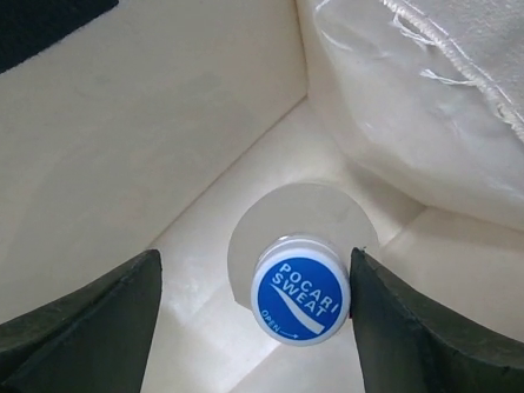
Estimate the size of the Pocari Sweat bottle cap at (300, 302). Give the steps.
Real span ≈ 3.2 cm
Edges: (300, 235), (300, 345)
Span in the image = 345 - 235 = 110 px
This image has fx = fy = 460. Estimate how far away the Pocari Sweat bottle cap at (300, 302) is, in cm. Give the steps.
Distance from the camera = focal length × real span / span in the image = 460 × 3.2 / 110 = 13.4 cm
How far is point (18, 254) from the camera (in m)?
0.207
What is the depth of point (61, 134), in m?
0.168
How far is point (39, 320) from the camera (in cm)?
8.9
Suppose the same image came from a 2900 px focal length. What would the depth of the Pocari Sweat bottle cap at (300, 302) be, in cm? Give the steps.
Distance from the camera = focal length × real span / span in the image = 2900 × 3.2 / 110 = 84.4 cm
